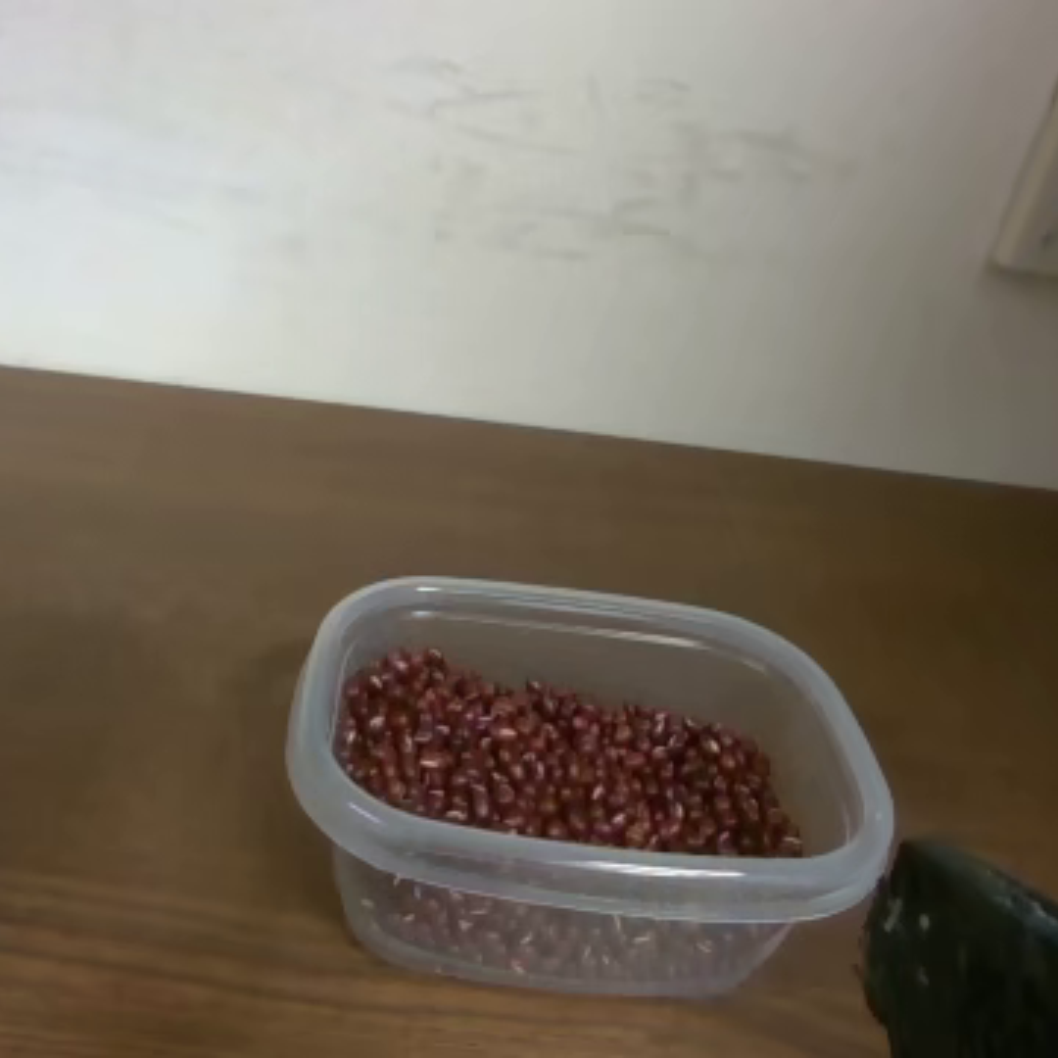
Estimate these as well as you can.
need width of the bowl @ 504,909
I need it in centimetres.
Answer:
15.6
